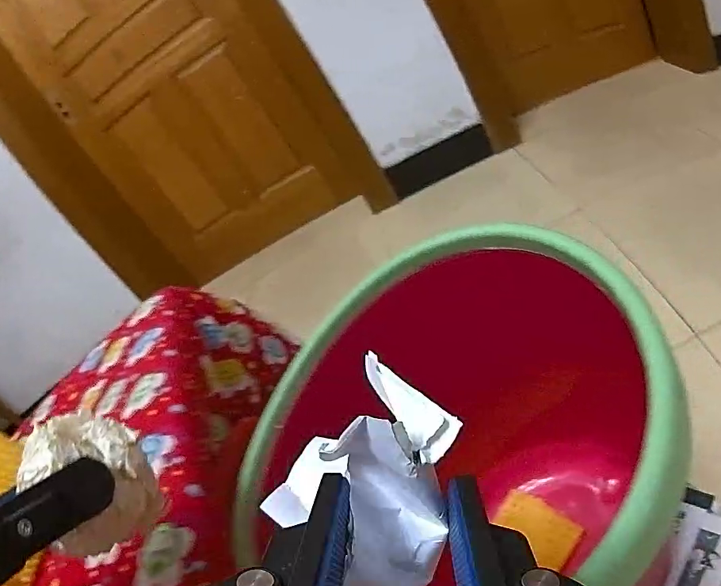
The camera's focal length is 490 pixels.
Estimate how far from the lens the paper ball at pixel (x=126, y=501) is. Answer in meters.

Looks like 0.144 m.

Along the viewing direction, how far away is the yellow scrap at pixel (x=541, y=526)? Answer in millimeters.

Somewhere near 348 mm.

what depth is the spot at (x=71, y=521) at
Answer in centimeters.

Its depth is about 11.9 cm.

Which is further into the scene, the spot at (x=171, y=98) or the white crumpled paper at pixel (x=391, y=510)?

The spot at (x=171, y=98), it's more distant.

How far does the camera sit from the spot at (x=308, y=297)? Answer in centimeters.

Maybe 145.2 cm.

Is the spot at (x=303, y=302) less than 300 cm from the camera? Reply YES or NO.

YES

